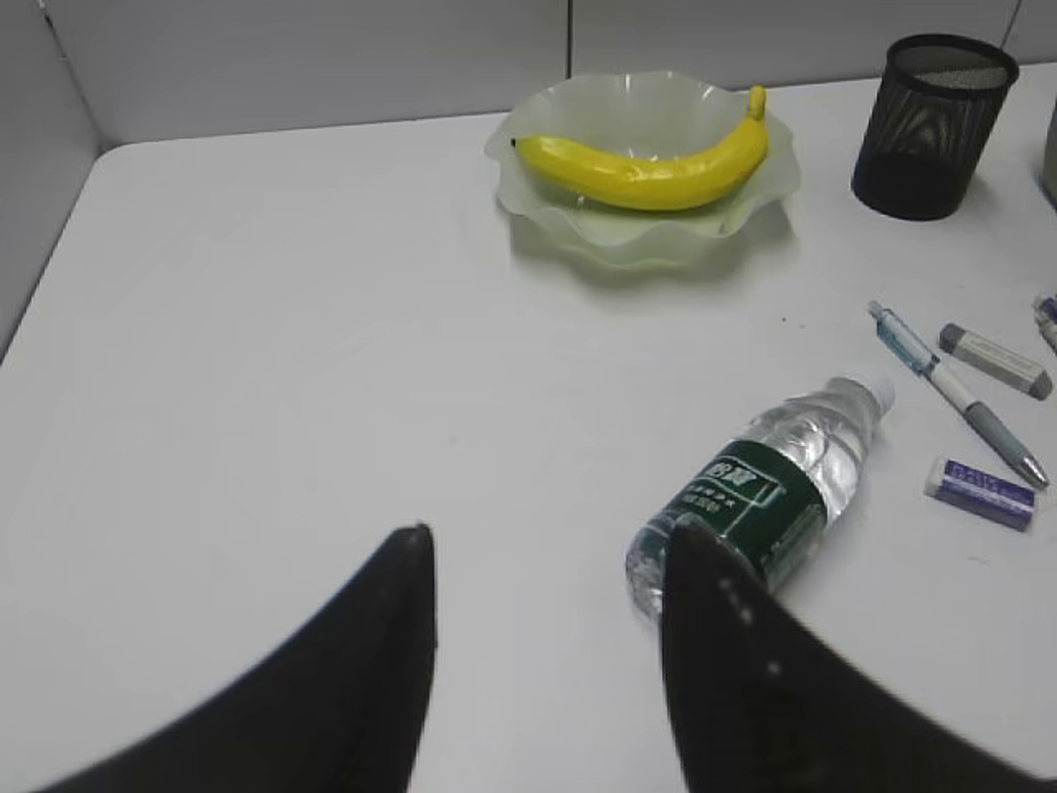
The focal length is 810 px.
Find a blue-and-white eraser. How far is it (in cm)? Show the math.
Pixel: (955, 483)
Endpoints: (974, 513), (988, 475)
Apparent size = sqrt((988 - 974)**2 + (513 - 475)**2) = 40 px
Real size ~ 2.1 cm
Depth = focal length * real size / apparent size = 810 * 2.1 / 40 = 42.5 cm
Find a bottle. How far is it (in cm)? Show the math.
Pixel: (783, 479)
Endpoints: (722, 450), (815, 546)
Apparent size = sqrt((815 - 722)**2 + (546 - 450)**2) = 134 px
Real size ~ 5.7 cm
Depth = focal length * real size / apparent size = 810 * 5.7 / 134 = 34.5 cm
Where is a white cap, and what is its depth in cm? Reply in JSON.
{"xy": [879, 387], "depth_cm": 42.8}
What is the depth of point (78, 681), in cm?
35.8
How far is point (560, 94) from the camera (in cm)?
61.7
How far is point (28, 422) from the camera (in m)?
0.465
